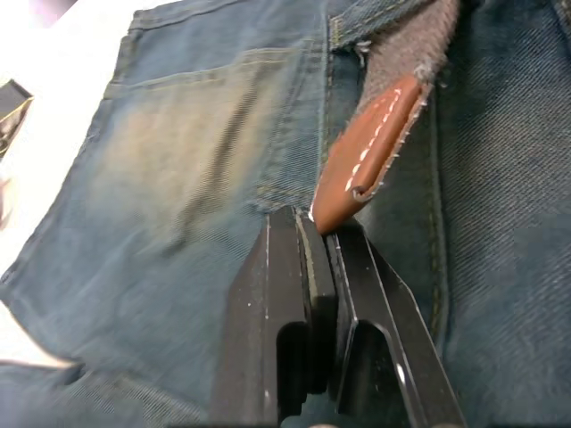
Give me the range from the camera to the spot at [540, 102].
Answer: Approximately 114 millimetres
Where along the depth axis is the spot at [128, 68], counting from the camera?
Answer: Approximately 333 millimetres
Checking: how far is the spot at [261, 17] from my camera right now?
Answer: Approximately 228 millimetres
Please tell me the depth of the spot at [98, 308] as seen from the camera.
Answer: Approximately 207 millimetres
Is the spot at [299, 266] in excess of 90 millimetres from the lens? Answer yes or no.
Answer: No
